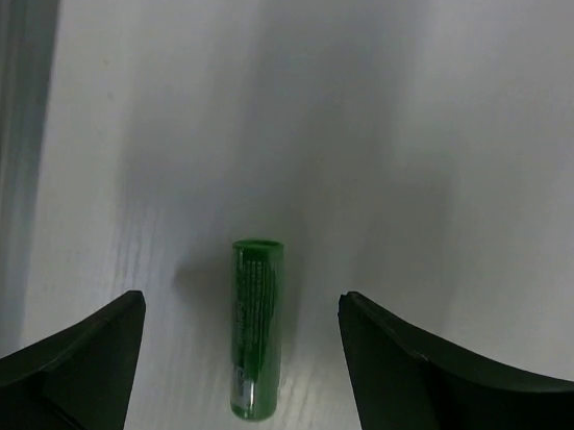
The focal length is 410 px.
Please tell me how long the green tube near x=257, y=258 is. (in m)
0.068
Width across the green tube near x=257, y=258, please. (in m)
0.018
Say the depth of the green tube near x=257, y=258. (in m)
0.145
